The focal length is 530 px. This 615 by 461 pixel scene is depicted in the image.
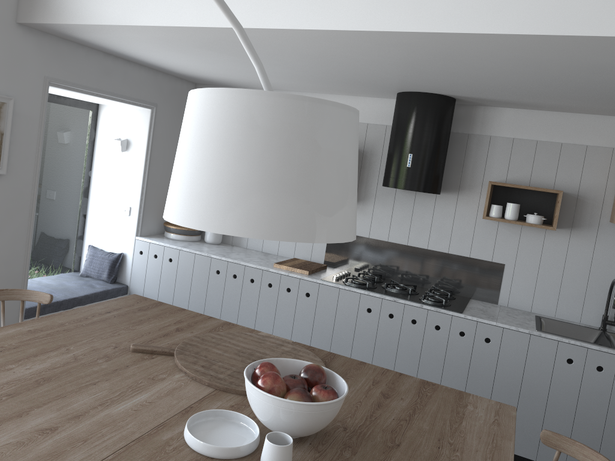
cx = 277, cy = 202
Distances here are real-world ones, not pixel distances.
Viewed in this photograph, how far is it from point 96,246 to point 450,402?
353 centimetres

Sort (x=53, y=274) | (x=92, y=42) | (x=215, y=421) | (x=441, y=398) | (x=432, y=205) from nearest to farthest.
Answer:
(x=215, y=421) → (x=441, y=398) → (x=92, y=42) → (x=432, y=205) → (x=53, y=274)

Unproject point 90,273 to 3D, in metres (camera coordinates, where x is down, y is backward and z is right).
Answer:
(0.61, -4.53, -1.59)

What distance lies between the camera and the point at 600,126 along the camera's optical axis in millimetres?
3536

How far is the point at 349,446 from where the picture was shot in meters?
1.56

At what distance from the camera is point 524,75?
2.68 metres

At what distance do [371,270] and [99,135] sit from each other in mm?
2606

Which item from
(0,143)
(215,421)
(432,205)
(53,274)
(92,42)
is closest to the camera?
(215,421)

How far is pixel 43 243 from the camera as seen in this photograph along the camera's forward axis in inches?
172

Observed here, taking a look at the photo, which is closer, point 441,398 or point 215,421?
point 215,421

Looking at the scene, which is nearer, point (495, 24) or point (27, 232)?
point (495, 24)

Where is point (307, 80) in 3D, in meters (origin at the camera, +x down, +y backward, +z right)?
(-0.87, -3.80, 0.21)

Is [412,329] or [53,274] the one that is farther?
[53,274]

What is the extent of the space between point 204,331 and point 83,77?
2226 mm

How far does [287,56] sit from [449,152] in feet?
5.18

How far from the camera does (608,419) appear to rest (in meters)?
3.03

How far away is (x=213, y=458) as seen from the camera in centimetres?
140

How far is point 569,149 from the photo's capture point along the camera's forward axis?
3.61 m

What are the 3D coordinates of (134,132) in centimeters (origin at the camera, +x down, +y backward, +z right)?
(-59, -450, -121)

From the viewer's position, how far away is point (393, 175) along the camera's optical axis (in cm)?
373

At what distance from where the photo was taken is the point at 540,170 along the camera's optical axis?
368cm

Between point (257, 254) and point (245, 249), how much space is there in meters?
0.21

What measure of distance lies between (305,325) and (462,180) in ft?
5.14
